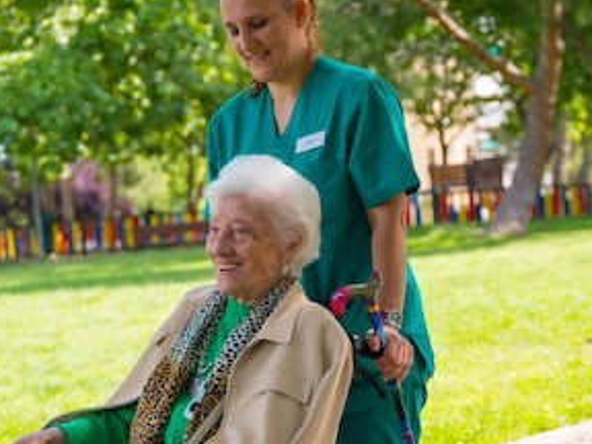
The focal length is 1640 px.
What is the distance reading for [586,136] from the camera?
5457 centimetres

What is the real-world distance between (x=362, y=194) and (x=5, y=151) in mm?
30106

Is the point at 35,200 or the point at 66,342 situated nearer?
the point at 66,342

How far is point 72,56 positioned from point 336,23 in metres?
10.6

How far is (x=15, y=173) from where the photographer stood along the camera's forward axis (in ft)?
141

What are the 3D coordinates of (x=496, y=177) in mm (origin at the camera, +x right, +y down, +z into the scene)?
(4715, -1033, 39394)

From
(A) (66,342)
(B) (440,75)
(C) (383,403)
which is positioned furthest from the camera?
(B) (440,75)

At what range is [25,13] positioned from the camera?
3777 cm

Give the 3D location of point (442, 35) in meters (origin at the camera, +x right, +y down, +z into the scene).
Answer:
(3.11, -3.95, 35.55)

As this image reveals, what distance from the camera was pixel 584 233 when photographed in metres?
25.3

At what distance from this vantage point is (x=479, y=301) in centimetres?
1439

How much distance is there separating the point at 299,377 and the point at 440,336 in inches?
349

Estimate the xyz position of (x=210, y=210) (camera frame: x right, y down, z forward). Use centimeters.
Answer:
(-19, -3, 367)

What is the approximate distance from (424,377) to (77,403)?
20.6ft

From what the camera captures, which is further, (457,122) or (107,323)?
(457,122)

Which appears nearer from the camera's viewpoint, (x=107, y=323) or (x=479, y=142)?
(x=107, y=323)

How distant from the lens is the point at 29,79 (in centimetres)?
3382

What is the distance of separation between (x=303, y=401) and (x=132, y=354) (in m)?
9.17

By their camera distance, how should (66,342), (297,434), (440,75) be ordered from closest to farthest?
(297,434)
(66,342)
(440,75)

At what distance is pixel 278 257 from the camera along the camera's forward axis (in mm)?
3591

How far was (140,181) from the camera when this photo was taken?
64926 mm

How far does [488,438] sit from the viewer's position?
26.6 feet

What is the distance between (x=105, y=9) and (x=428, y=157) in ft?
119
